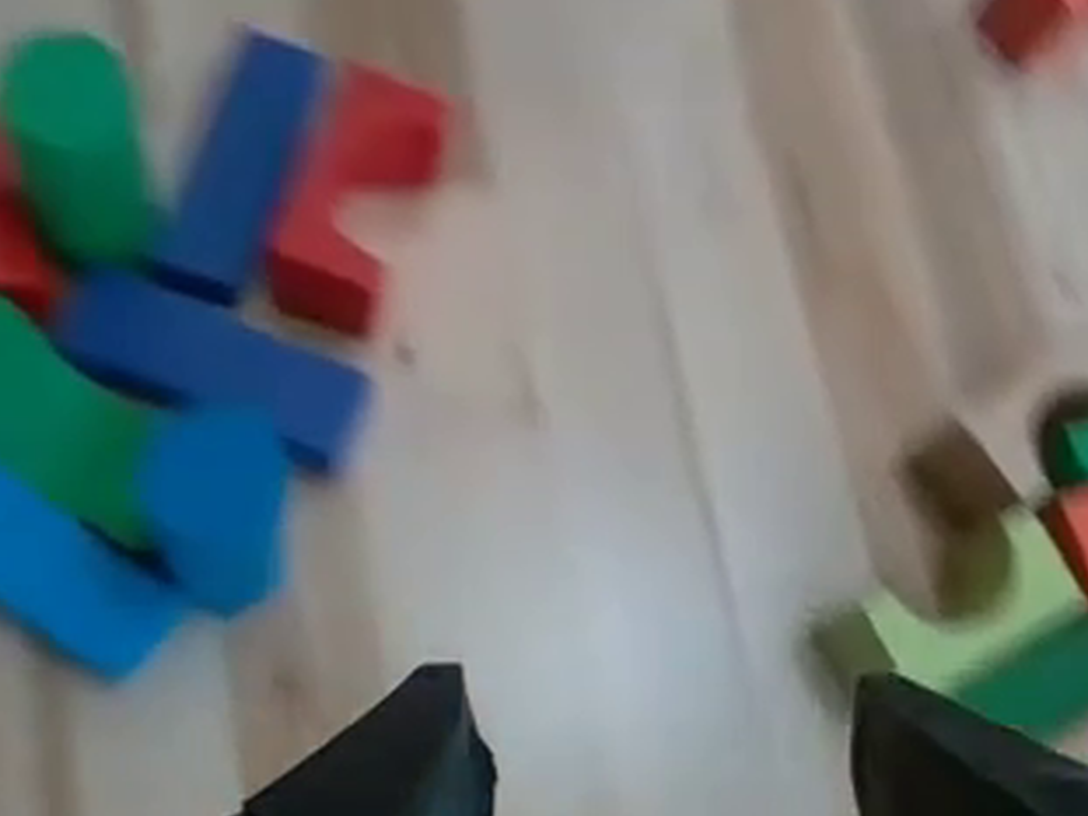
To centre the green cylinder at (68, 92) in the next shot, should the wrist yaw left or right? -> left
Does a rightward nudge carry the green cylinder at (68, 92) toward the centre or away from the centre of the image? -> toward the centre
